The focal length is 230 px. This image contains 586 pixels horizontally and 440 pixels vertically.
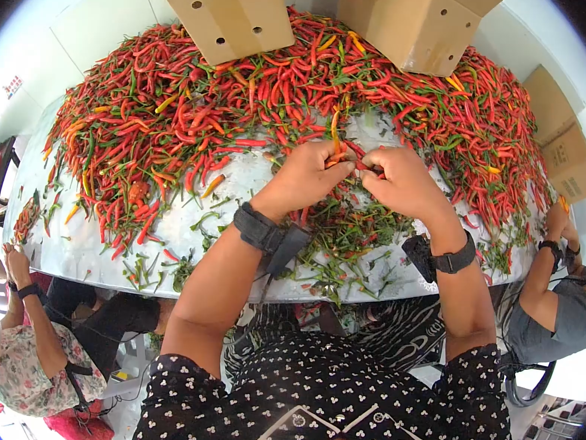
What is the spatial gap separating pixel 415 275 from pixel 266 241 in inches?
9.80

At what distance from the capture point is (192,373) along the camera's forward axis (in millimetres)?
178

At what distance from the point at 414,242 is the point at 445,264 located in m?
0.06

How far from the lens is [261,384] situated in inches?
8.28

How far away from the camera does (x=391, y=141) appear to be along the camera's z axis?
0.40 m

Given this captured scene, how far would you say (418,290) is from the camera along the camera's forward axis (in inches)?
12.71

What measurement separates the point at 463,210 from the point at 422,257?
20.7 centimetres

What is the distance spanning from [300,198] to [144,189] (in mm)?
272

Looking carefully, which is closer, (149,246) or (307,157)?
(307,157)

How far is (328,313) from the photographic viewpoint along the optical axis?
3.190 ft

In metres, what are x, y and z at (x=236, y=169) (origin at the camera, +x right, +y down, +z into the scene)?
(-0.092, -0.082, 0.361)

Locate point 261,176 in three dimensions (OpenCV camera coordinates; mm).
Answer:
(-50, -69, 359)

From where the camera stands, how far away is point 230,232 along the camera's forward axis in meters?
0.26

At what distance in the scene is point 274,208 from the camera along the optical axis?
26.2 cm

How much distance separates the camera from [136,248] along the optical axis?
31.8 centimetres

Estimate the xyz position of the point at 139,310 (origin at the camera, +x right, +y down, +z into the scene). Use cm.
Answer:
(-52.2, 30.0, 60.7)

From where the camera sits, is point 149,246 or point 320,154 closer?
point 320,154

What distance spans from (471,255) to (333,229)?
0.654ft

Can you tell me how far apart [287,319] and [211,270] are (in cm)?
30.1

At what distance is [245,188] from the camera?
0.35 m

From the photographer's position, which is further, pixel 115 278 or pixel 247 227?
pixel 115 278
